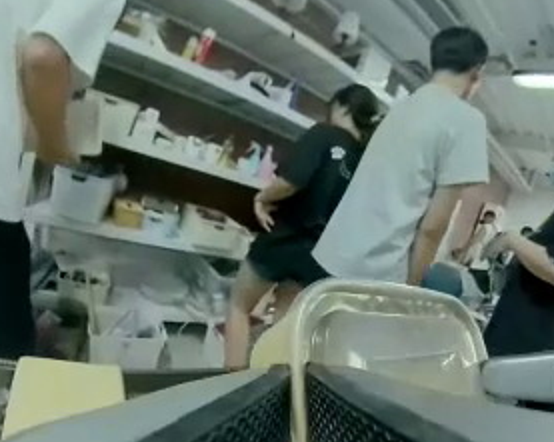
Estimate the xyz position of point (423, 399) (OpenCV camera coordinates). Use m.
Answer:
(0.042, 0.052, 0.076)

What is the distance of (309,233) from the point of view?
1.083 meters

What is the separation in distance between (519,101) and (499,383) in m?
3.798

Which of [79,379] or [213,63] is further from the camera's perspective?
[213,63]

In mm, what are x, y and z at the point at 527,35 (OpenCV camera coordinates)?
(1913, -1427, 1677)

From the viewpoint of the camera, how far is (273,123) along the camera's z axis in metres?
1.875

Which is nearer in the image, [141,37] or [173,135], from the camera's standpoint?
[141,37]

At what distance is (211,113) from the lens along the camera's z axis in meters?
1.883

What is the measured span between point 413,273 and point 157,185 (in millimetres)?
1526

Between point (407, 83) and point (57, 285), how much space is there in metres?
3.164

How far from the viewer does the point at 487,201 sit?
4301mm

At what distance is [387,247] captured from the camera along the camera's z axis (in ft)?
2.396

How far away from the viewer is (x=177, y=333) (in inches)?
62.26

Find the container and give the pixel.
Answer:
(393, 341)

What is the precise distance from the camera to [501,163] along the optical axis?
3.815 meters

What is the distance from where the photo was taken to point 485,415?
0.061 m

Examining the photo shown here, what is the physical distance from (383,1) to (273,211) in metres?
1.753

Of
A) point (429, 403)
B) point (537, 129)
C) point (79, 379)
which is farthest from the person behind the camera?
point (537, 129)
